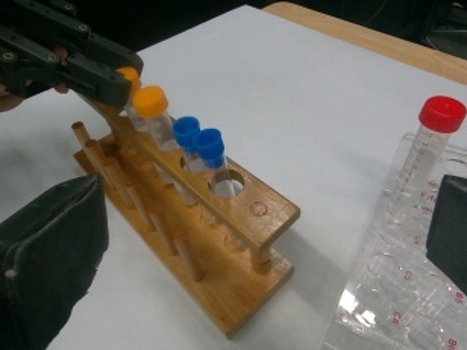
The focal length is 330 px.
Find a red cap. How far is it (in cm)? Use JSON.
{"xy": [441, 115], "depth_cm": 17.4}
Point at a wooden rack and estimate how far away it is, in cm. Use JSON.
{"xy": [219, 255], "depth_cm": 25.1}
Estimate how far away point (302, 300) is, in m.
0.238
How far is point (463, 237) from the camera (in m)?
0.075
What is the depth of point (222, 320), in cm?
21.8
